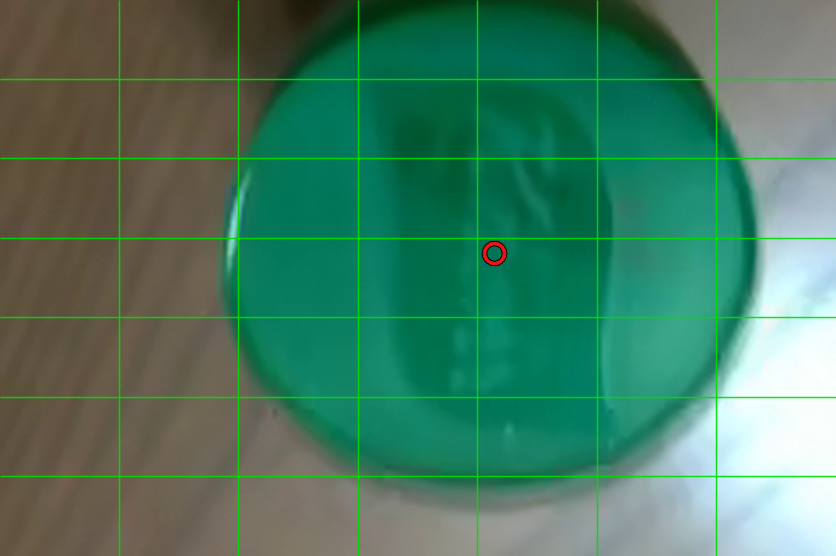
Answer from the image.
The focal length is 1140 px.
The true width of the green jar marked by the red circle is 6.5 centimeters.
